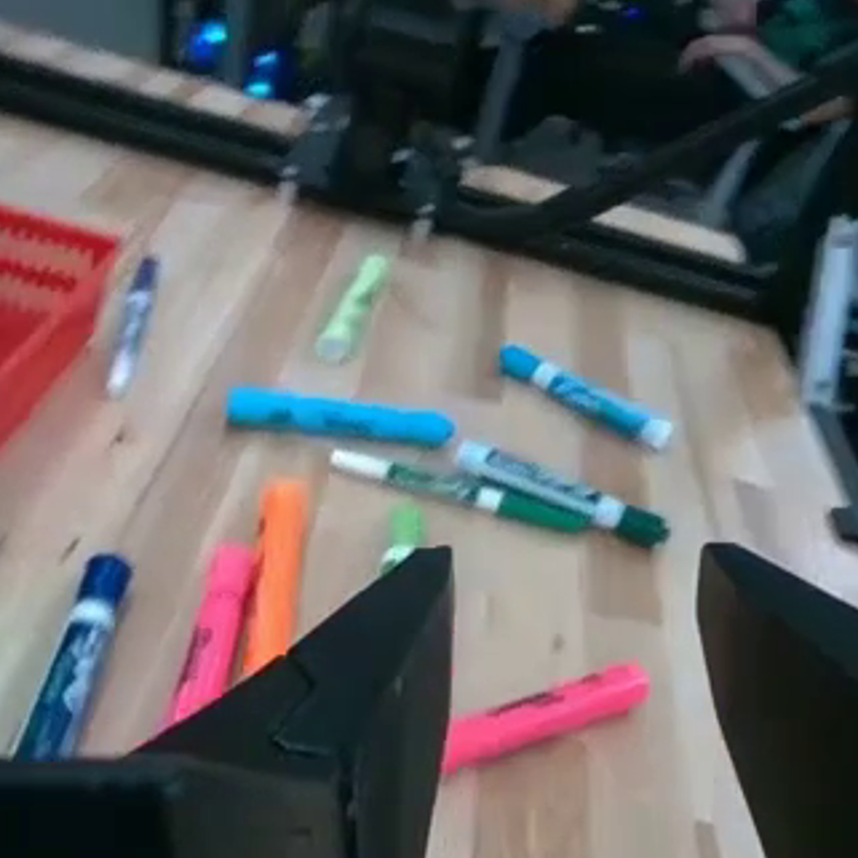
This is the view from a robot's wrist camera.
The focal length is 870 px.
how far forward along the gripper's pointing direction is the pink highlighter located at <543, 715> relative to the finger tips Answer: 7.5 inches
